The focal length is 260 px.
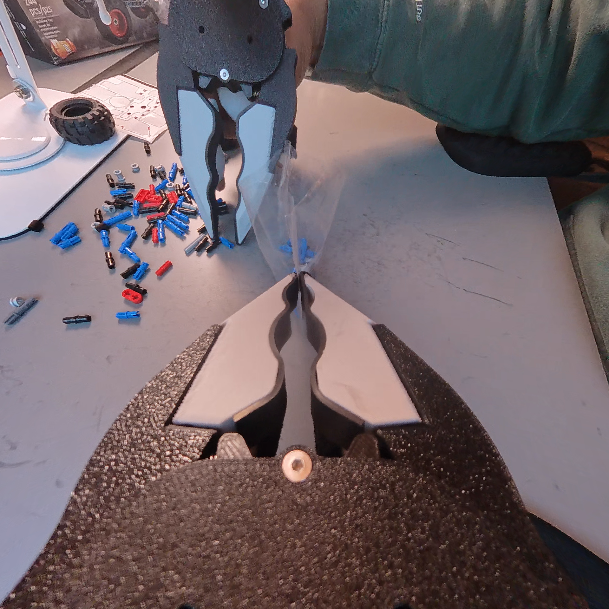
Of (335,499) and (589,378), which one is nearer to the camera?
(335,499)

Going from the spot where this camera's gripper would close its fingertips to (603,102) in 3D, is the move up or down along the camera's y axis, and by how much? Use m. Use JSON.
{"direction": "up", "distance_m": 0.182}

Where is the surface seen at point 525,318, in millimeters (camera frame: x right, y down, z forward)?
(186, 12, 215)

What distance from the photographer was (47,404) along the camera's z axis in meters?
0.161

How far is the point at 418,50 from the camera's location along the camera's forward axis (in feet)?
0.760

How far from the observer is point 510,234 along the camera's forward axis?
263 millimetres

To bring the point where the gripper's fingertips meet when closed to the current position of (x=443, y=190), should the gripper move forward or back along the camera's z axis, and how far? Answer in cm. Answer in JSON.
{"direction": "forward", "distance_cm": 13.8}

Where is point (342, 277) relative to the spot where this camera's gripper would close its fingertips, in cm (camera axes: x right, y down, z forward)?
(3.3, -0.9, 7.1)

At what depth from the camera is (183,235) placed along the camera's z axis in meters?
0.234

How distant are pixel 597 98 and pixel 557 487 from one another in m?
0.349

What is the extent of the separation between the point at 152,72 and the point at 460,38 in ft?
1.321

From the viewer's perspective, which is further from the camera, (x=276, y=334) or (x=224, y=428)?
(x=276, y=334)

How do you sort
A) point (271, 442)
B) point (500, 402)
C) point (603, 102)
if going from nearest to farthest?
point (271, 442) < point (500, 402) < point (603, 102)

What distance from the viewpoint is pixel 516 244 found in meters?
0.256

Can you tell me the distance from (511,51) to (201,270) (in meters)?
0.343

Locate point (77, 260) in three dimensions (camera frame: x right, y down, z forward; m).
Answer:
(-0.190, -0.037, 0.213)

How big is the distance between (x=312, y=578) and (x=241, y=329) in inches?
2.72

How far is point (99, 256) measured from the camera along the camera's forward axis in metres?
0.217

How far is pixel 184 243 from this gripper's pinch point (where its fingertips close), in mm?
139

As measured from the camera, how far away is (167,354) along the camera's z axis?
0.181 metres

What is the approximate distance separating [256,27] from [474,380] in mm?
274

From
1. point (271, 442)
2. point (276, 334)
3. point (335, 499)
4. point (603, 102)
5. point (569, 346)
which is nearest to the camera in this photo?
point (335, 499)

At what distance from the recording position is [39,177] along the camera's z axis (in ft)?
0.823

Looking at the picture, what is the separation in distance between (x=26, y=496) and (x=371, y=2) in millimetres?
409

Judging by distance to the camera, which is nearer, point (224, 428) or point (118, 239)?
point (224, 428)

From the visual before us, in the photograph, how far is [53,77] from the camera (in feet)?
1.136

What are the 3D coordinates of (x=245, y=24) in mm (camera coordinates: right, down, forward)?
(-36, -171, 156)
